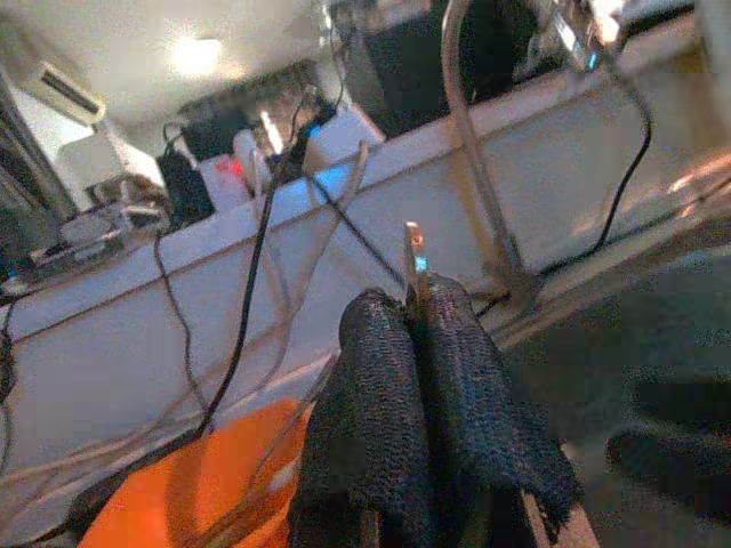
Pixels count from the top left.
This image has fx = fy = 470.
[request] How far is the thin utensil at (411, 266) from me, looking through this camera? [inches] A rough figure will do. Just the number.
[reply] 4
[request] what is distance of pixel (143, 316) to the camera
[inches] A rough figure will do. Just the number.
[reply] 18
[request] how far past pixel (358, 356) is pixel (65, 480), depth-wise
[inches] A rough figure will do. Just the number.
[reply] 15
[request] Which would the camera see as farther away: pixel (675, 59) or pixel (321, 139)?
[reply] pixel (675, 59)
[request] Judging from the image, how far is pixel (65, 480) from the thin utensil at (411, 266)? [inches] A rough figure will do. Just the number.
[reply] 20
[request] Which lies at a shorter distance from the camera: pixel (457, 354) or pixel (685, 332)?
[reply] pixel (457, 354)
